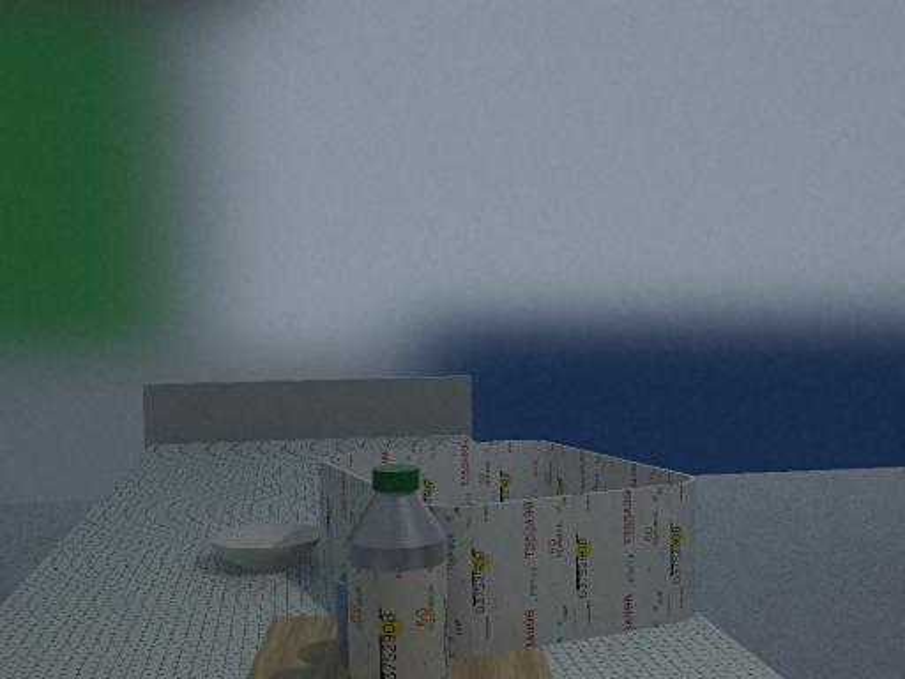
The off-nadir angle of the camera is 88°.
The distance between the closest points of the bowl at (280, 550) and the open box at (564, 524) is 0.9 centimetres.
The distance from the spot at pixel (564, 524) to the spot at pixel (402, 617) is 17.1 centimetres.
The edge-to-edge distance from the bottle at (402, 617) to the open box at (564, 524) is 3.9 centimetres.
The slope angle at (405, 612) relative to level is 90°.
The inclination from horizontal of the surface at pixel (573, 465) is 90°.
